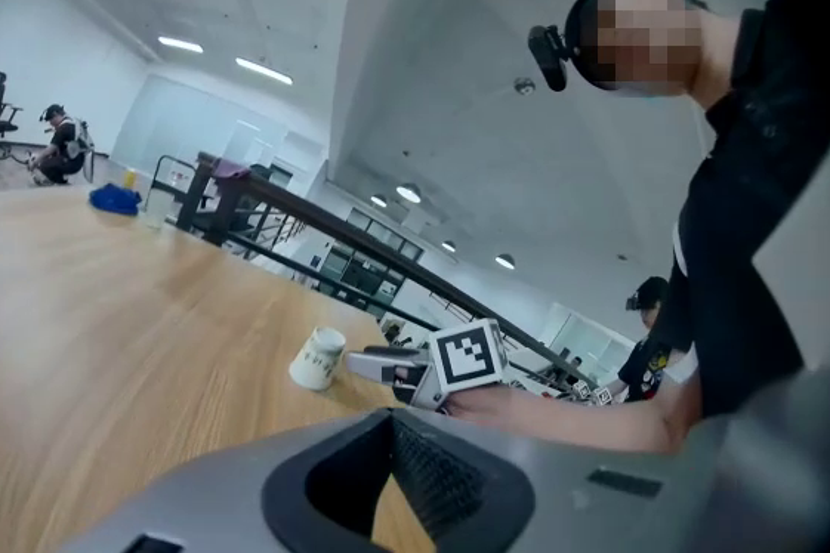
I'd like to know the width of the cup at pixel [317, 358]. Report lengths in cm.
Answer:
~5.9 cm
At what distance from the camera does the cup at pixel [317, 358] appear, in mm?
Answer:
~333 mm
